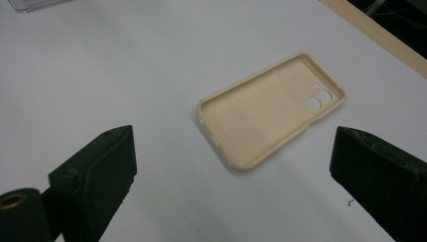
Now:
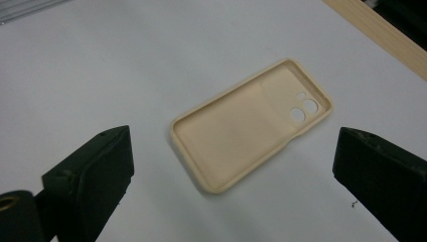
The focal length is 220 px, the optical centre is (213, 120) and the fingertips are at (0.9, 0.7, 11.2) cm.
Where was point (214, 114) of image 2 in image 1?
[237, 98]
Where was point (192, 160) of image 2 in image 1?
[219, 138]
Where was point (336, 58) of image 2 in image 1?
[345, 55]
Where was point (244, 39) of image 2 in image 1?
[260, 35]
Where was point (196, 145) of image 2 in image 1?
[223, 125]
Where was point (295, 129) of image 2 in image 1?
[313, 115]
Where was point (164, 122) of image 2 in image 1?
[191, 103]
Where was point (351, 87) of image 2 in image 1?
[361, 80]
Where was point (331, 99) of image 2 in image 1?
[345, 89]
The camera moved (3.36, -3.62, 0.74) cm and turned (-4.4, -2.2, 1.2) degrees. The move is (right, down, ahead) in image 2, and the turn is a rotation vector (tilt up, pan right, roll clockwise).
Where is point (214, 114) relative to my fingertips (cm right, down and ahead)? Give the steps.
Same point in image 1: (237, 98)
Lens distortion: small
With the camera's turn undone = (237, 98) rotated by (4.4, 2.2, -1.2) degrees = (245, 80)
Disparity in y = 80 − 114 = -34 px
Pixels from centre = 80 − 120 = -40 px
Depth = (focal length × move down − pixels from centre × move ahead) ÷ disparity = (220 × (-3.62) − (-40) × 0.74) ÷ (-34) = (-796.4 − (-29.6)) ÷ (-34) = -766.8 ÷ (-34) = 22.6 cm
Right of the camera = (x − centre x) × depth ÷ focal length = (214 − 213) × 22.6 ÷ 220 = 0.1 cm
Down from the camera = (y − centre y) × depth ÷ focal length = (114 − 120) × 22.6 ÷ 220 = -0.6 cm
Offset = (right, down, depth) − fingertips = (0.1, -0.6, 22.6) − (0.9, 0.7, 11.2) = (-0.8, -1.3, 11.4) cm
Would the fingertips close on that exact spot? no
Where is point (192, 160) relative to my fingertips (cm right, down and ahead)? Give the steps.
Same point in image 1: (219, 138)
Lens distortion: small
With the camera's turn undone = (219, 138) rotated by (4.4, 2.2, -1.2) degrees = (228, 121)
Disparity in y = 121 − 160 = -39 px
Pixels from centre = 121 − 120 = 1 px
Depth = (focal length × move down − pixels from centre × move ahead) ÷ disparity = (220 × (-3.62) − 1 × 0.74) ÷ (-39) = (-796.4 − 0.74) ÷ (-39) = -797.14 ÷ (-39) = 20.4 cm
Right of the camera = (x − centre x) × depth ÷ focal length = (192 − 213) × 20.4 ÷ 220 = -1.9 cm
Down from the camera = (y − centre y) × depth ÷ focal length = (160 − 120) × 20.4 ÷ 220 = 3.7 cm
Offset = (right, down, depth) − fingertips = (-1.9, 3.7, 20.4) − (0.9, 0.7, 11.2) = (-2.8, 3.0, 9.2) cm
Would the fingertips close on that exact spot? no
